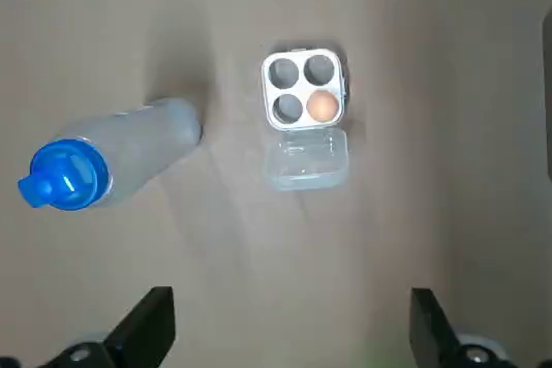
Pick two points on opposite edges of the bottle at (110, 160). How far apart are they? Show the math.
Physical span ≈ 8.8 cm
Edge pixels: (99, 116), (121, 200)
Span in the image = sqrt((121 - 99)^2 + (200 - 116)^2) = 87 px
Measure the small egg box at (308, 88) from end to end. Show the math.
Physical span ≈ 10.7 cm
Edge pixels: (263, 94), (344, 84)
Span in the image = sqrt((344 - 263)^2 + (94 - 84)^2) = 82 px
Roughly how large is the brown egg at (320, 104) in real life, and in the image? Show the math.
Physical span ≈ 4.0 cm
Edge pixels: (310, 96), (334, 115)
Span in the image = sqrt((334 - 310)^2 + (115 - 96)^2) = 31 px
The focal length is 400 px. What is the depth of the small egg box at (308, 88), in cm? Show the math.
Distance from the camera = focal length * physical span / span in the image = 400 * 10.7 / 82 = 52.2 cm
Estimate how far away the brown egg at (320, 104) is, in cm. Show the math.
Distance from the camera = focal length * physical span / span in the image = 400 * 4.0 / 31 = 51.6 cm
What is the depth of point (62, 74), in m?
0.561
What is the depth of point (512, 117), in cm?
55.3
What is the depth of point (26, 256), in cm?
63.7
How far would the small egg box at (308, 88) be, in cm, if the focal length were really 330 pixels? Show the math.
Distance from the camera = focal length * physical span / span in the image = 330 * 10.7 / 82 = 43.1 cm
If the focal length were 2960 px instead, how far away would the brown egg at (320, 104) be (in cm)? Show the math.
Distance from the camera = focal length * physical span / span in the image = 2960 * 4.0 / 31 = 381.9 cm
